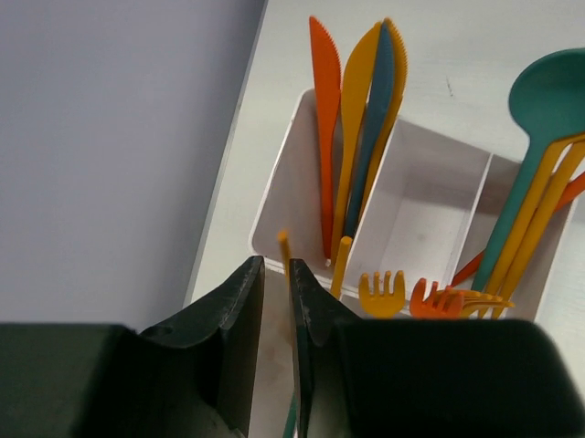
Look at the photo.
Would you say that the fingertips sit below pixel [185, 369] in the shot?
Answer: no
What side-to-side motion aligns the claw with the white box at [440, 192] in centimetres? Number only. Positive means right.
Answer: 12.1
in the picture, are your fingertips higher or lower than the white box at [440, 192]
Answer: lower
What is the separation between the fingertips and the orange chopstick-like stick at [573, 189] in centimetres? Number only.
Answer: 16.3
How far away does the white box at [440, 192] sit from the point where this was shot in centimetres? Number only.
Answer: 27.2
